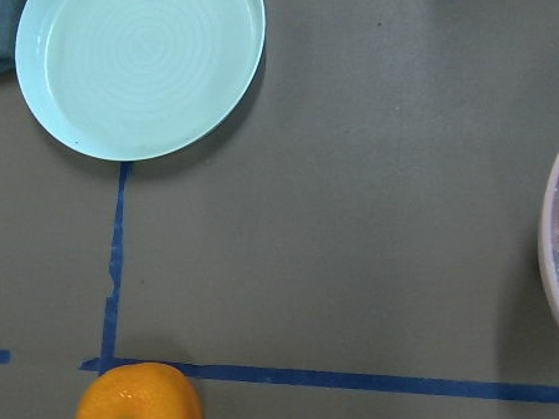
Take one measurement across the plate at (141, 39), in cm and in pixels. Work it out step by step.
True span ≈ 18.3 cm
Edges: (15, 53), (261, 53)
Span in pixels = 261 - 15 = 246 px
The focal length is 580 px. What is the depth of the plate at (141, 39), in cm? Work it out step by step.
Depth = focal length * true span / span in pixels = 580 * 18.3 / 246 = 43.1 cm
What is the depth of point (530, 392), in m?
0.348
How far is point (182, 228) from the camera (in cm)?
40.1
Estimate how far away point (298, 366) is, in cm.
37.3
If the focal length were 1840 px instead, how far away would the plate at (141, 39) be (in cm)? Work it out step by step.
Depth = focal length * true span / span in pixels = 1840 * 18.3 / 246 = 136.9 cm
